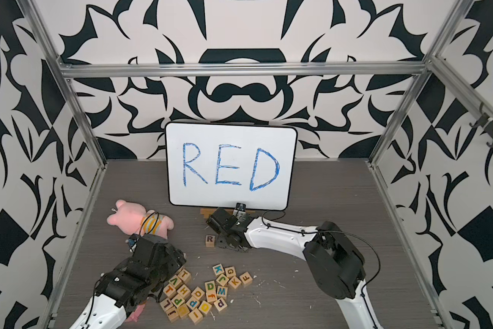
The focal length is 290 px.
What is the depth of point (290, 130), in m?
0.89
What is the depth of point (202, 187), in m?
0.98
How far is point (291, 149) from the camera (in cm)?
91.8
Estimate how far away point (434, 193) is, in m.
0.93
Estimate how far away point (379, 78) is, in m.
1.00
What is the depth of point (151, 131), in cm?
113.6
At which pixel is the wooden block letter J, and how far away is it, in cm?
(222, 280), 87.7 cm
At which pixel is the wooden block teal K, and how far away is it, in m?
(218, 269), 0.898 m
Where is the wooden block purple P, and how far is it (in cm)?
(220, 304), 83.0 cm
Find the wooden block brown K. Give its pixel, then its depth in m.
(235, 282), 0.872 m
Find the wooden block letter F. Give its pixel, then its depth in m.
(246, 278), 0.878 m
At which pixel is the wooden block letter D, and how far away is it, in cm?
(210, 287), 86.2 cm
